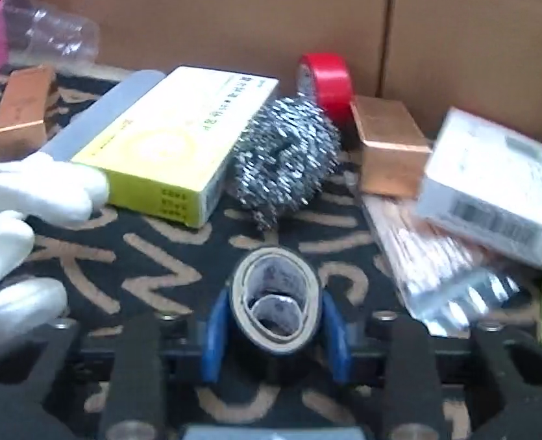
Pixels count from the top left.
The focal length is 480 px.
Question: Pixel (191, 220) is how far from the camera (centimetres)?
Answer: 20.2 centimetres.

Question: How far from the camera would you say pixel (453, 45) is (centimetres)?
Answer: 24.1 centimetres.

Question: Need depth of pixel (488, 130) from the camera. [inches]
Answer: 9.3 inches.

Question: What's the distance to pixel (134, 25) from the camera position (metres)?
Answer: 0.314 metres.

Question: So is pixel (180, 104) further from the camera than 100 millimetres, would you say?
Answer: Yes.

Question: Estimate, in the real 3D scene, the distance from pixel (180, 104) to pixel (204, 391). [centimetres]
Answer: 15.8 centimetres.

